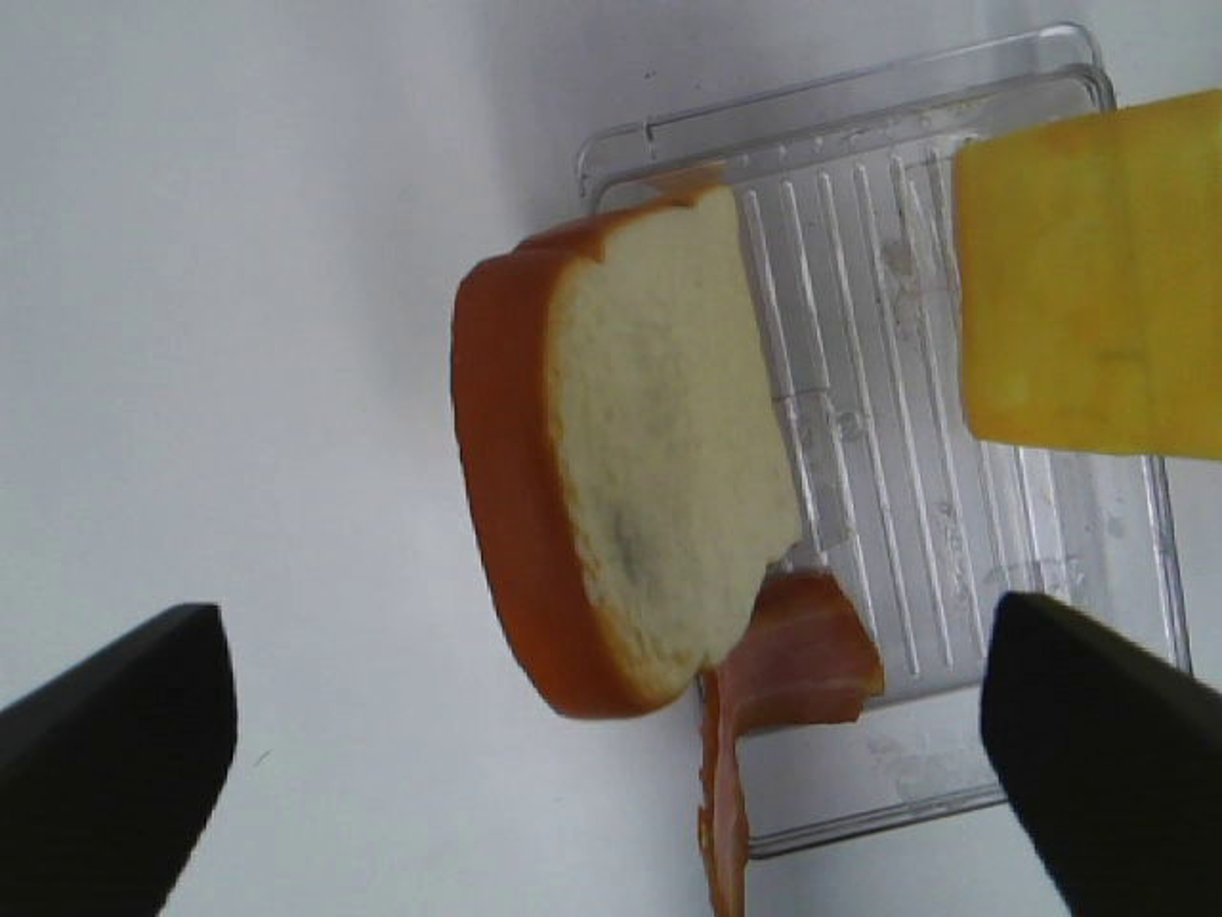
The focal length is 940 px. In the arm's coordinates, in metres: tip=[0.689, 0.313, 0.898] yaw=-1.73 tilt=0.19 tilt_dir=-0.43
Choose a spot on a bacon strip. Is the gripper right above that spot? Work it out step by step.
Bacon strip: pixel (804, 667)
Where the gripper would land: (568, 420)
Error right in the picture ≈ 0.074 m
Error up in the picture ≈ -0.076 m
Picture right, in the arm's axes = (cos(yaw), sin(yaw)) = (cos(-1.73), sin(-1.73)) = (-0.159, -0.987)
Picture up, in the arm's axes = (-sin(yaw), cos(yaw)) = (0.987, -0.159)
Move = error right * picture right + error up * picture up = 0.074 * (-0.159, -0.987) + (-0.076) * (0.987, -0.159) = (-0.087, -0.061) m
Target = tip + move = (0.689, 0.313) + (-0.087, -0.061) = (0.602, 0.252) m
Distance to move = sqrt((-0.087)^2 + (-0.061)^2) = 0.106 m
Lined up (within 0.02 m)? 0.106 >= 0.02, so no
